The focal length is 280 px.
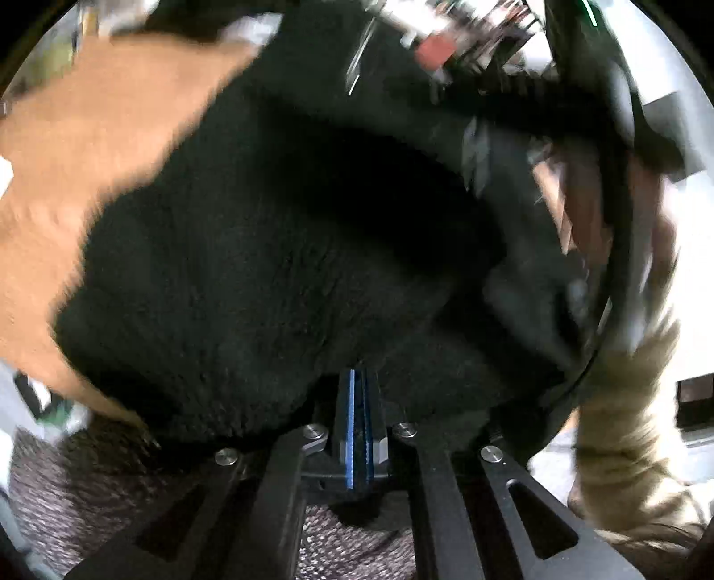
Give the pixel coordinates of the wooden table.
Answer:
(89, 133)

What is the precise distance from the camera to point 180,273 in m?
0.125

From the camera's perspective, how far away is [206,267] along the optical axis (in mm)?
130

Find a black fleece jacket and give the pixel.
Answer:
[268, 267]

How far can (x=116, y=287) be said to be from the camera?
0.109m
